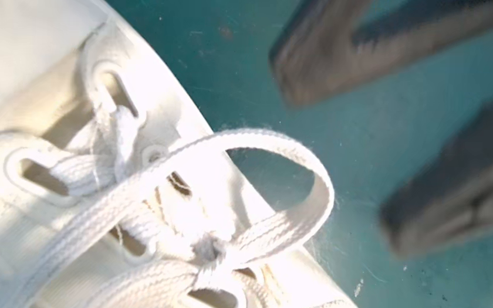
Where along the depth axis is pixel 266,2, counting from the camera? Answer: roughly 22.6 centimetres
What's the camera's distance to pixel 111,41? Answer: roughly 14.2 centimetres
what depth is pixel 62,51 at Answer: roughly 13.4 centimetres
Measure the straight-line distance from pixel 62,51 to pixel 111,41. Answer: roughly 1.6 centimetres
